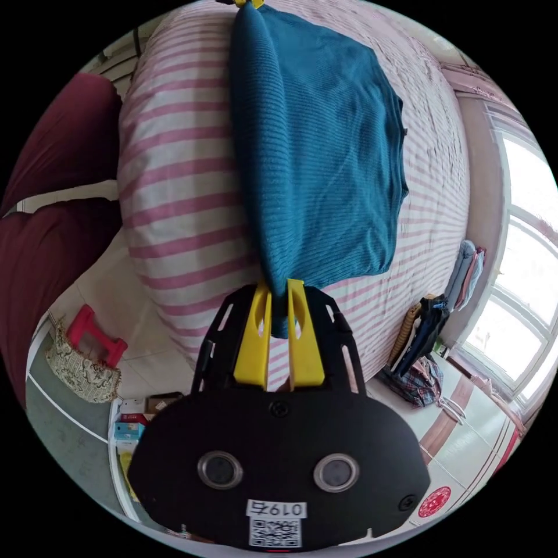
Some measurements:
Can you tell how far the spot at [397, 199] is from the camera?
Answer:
Roughly 272 mm from the viewpoint.
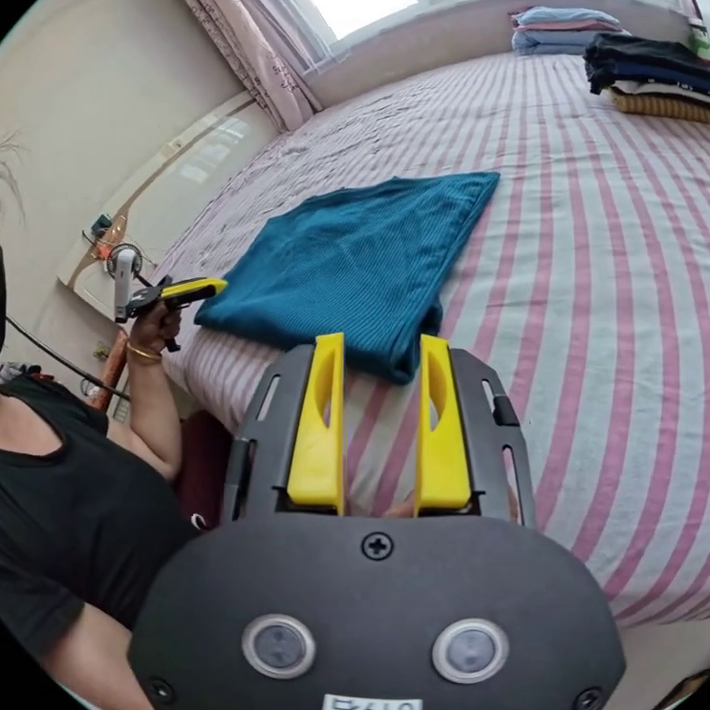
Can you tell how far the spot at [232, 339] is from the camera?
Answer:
Roughly 462 mm from the viewpoint.
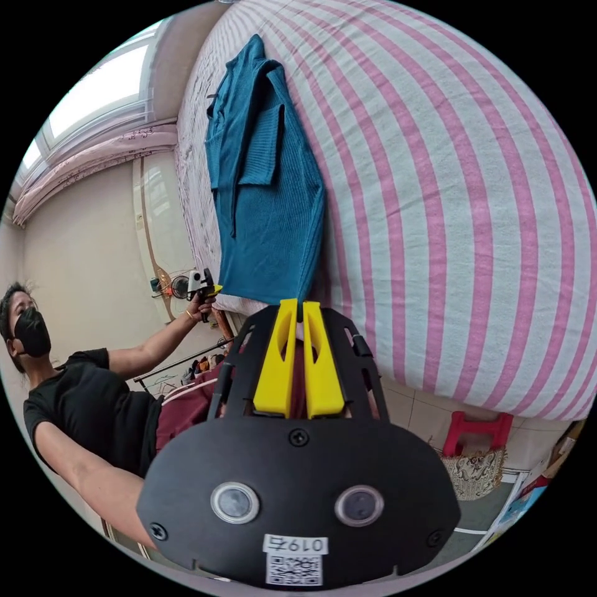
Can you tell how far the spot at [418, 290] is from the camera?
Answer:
Roughly 141 mm from the viewpoint.
